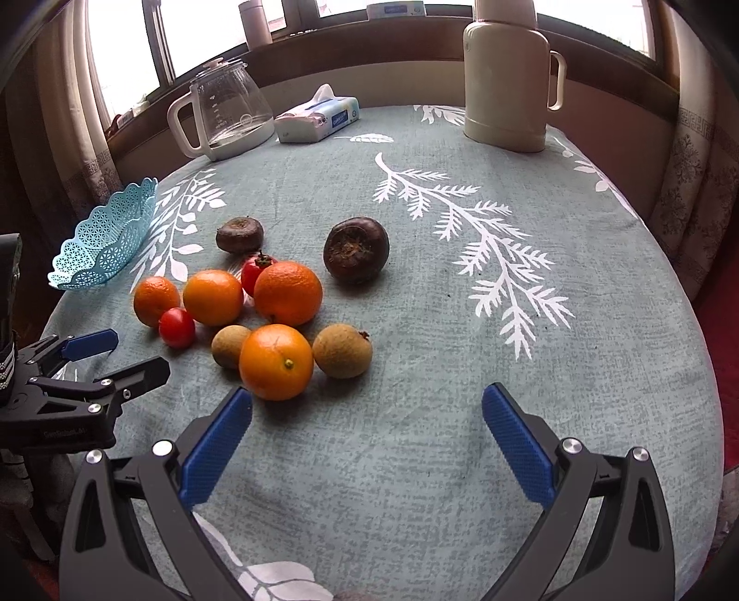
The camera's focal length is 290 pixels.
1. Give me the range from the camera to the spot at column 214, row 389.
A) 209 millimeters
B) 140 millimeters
B
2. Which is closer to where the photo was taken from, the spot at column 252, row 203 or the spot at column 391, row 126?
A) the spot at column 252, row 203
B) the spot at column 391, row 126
A
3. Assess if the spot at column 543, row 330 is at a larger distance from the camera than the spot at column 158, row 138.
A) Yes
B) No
B
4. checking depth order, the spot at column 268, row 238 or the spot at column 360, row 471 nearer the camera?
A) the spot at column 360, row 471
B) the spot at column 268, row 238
A
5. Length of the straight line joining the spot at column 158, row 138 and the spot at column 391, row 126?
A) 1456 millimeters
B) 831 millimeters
B
